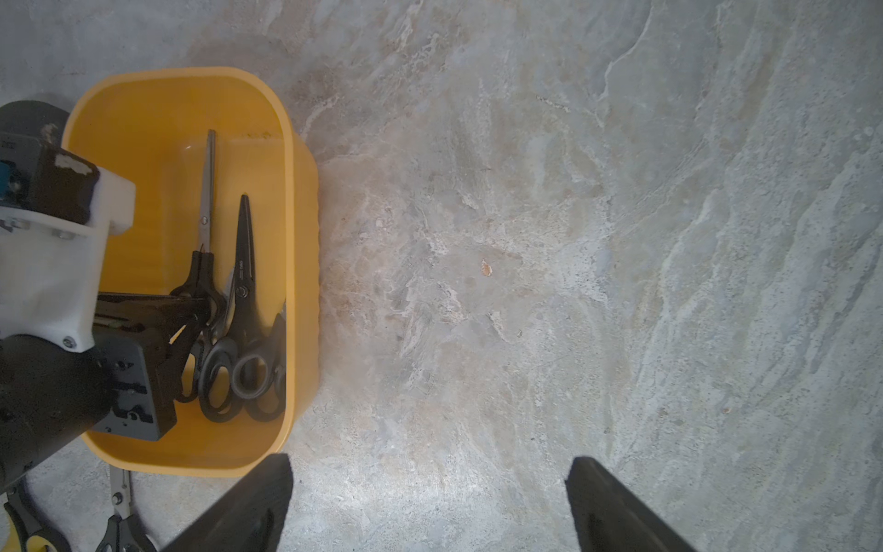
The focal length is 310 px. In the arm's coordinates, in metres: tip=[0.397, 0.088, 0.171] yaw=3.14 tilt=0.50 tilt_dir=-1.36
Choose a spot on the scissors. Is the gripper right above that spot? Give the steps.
Scissors: at (197, 288)
Where the gripper would land: (452, 364)
Offset right in the image ≈ -0.210 m
Offset up in the image ≈ 0.058 m
Image right, in the arm's axes = (cos(yaw), sin(yaw)) = (cos(3.14), sin(3.14)) = (-1.000, 0.002)
Image up, in the arm's axes = (-sin(yaw), cos(yaw)) = (-0.002, -1.000)
Move = offset right × image right + offset up × image up = -0.210 × (-1.000, 0.002) + 0.058 × (-0.002, -1.000) = (0.210, -0.058) m
New position = tip + move = (0.397, 0.088) + (0.210, -0.058) = (0.607, 0.030) m
Distance to move = √(0.210² + (-0.058)²) = 0.218 m
Lined up (within 0.02 m)? 0.218 ≥ 0.02, so no
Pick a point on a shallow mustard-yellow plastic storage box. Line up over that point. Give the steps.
Shallow mustard-yellow plastic storage box: at (139, 123)
Where the gripper would land: (452, 364)
Offset right in the image ≈ -0.230 m
Offset up in the image ≈ 0.171 m
Image right, in the arm's axes = (cos(yaw), sin(yaw)) = (cos(3.14), sin(3.14)) = (-1.000, 0.002)
Image up, in the arm's axes = (-sin(yaw), cos(yaw)) = (-0.002, -1.000)
Move = offset right × image right + offset up × image up = -0.230 × (-1.000, 0.002) + 0.171 × (-0.002, -1.000) = (0.230, -0.171) m
New position = tip + move = (0.397, 0.088) + (0.230, -0.171) = (0.627, -0.083) m
Distance to move = √(0.230² + (-0.171)²) = 0.287 m
Already lined up (within 0.02 m)? 0.287 ≥ 0.02, so no
